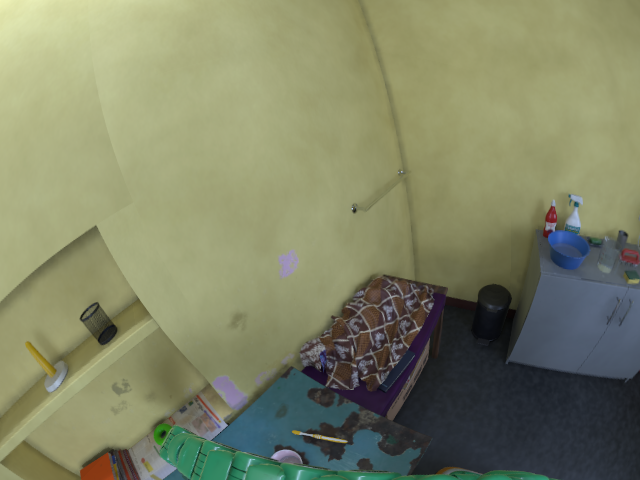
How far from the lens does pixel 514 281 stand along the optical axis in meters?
1.316

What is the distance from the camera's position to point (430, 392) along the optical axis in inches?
48.37

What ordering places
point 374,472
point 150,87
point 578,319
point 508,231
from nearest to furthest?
1. point 374,472
2. point 150,87
3. point 578,319
4. point 508,231

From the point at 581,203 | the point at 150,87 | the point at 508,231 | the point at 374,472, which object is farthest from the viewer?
the point at 508,231

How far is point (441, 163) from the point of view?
4.335 feet

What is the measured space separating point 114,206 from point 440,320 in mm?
1538

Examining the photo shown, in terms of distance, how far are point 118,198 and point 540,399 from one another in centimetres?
216.1

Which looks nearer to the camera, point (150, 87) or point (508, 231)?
point (150, 87)

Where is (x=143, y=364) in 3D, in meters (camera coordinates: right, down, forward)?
(-0.649, 0.458, 0.649)

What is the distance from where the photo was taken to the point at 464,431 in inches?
35.90

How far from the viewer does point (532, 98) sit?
0.757m

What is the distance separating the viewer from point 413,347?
0.928m

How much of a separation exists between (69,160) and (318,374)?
44.56 inches

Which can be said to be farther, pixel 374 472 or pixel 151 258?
pixel 151 258

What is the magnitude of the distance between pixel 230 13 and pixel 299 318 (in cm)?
116.7

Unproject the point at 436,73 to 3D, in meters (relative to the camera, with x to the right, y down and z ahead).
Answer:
(0.653, -0.933, 1.034)

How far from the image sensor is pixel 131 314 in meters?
0.565

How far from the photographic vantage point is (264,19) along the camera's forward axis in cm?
61.6

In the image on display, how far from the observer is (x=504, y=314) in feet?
4.028

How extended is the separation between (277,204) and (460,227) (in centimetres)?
125.8

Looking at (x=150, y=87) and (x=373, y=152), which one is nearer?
(x=150, y=87)

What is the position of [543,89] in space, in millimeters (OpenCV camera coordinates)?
(1132, -762, 685)

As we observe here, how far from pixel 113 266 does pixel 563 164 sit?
204.0 centimetres
